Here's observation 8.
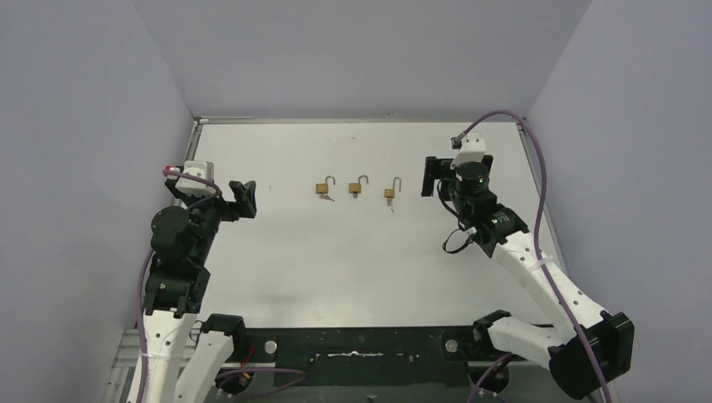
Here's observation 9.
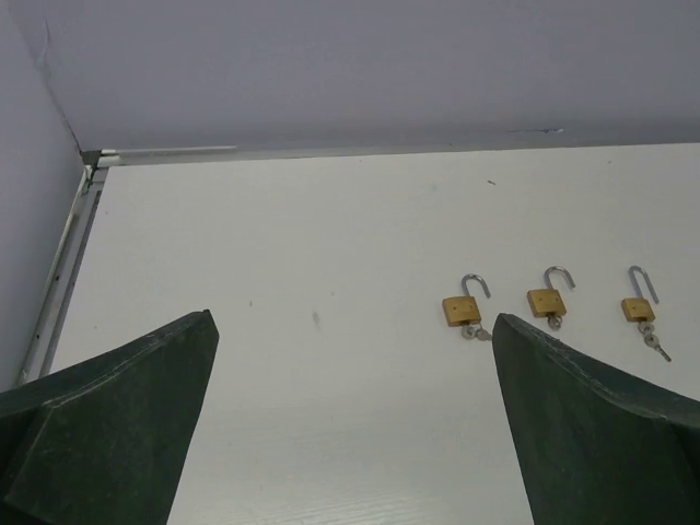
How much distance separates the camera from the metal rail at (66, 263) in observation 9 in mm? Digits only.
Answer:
571
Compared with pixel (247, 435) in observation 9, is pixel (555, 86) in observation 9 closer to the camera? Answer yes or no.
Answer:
No
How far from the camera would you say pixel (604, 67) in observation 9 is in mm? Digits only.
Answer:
661
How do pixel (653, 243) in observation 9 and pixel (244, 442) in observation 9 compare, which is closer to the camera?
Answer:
pixel (244, 442) in observation 9
